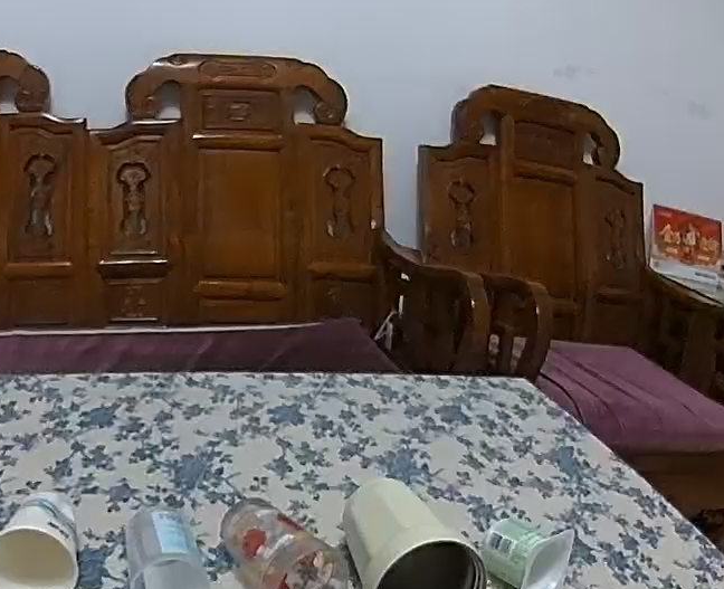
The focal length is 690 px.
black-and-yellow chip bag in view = no
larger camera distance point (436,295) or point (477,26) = point (477,26)
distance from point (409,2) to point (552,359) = 94 centimeters
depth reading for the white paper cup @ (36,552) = 43 centimeters
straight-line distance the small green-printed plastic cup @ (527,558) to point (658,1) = 194 centimeters
